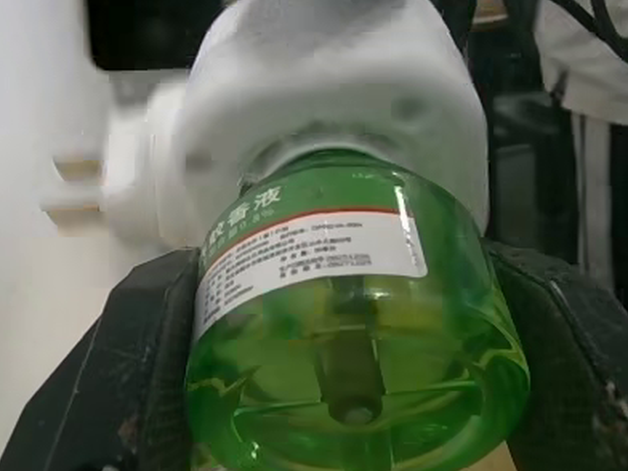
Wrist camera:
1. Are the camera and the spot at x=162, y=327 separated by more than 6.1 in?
no
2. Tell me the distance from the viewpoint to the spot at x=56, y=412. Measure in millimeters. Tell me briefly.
The estimated depth of the spot at x=56, y=412 from the camera is 61 mm.
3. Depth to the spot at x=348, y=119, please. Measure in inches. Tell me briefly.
The spot at x=348, y=119 lies at roughly 3.7 in from the camera.
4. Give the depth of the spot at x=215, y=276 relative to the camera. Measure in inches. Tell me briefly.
The distance between the lens and the spot at x=215, y=276 is 3.0 in.
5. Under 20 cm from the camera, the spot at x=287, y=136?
yes
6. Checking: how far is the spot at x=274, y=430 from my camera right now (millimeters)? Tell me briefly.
The estimated depth of the spot at x=274, y=430 from the camera is 79 mm.
